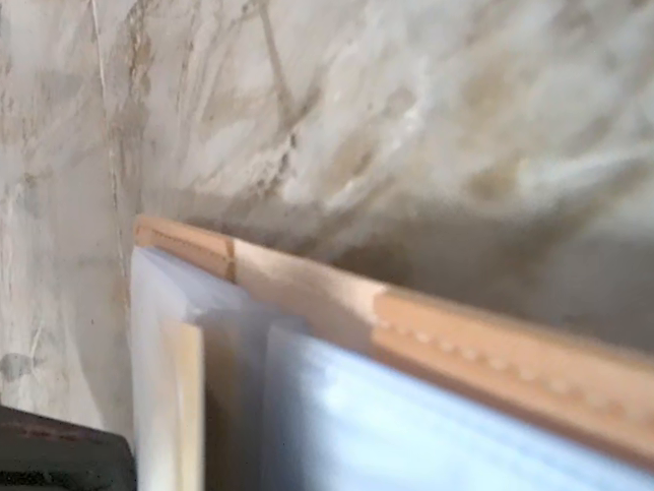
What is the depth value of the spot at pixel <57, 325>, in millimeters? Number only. 273
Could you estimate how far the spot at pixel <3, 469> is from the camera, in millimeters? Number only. 132
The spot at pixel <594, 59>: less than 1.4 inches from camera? nope
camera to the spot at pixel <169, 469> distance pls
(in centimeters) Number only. 12.8
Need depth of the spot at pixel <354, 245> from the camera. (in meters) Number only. 0.102
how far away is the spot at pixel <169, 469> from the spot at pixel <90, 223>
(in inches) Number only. 4.8
